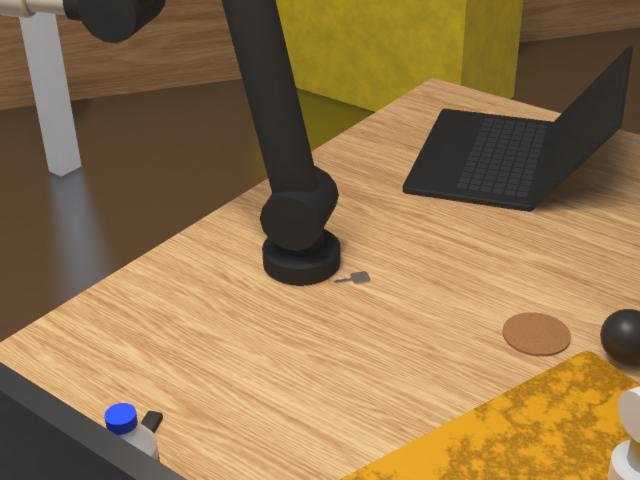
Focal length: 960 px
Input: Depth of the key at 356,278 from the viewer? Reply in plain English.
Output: The camera is separated from the key at 356,278 by 1.33 meters.
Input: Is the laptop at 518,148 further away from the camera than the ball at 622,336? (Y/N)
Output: Y
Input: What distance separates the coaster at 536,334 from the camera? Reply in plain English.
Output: Relative to the camera, the coaster at 536,334 sits at a depth of 1.22 meters.
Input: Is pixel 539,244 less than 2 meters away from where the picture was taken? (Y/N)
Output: Y
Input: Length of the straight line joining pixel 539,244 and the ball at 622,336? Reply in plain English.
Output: Pixel 539,244 and the ball at 622,336 sit about 0.29 meters from each other.
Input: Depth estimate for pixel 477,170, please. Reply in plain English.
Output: Measured from the camera, pixel 477,170 is 1.57 meters away.
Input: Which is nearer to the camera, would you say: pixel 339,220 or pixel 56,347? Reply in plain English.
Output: Of pixel 339,220 and pixel 56,347, the lower depth value goes to pixel 56,347.
